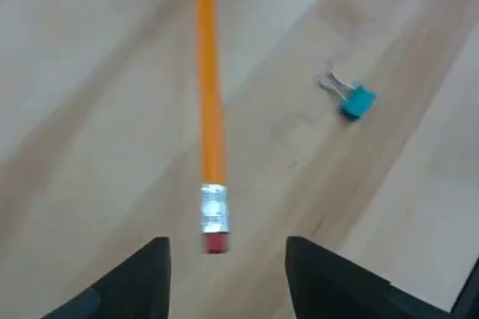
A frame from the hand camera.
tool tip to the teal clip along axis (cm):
7.8
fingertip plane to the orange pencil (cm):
8.1
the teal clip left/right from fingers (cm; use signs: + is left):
-6.3
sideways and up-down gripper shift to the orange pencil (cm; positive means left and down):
0.5, -7.2
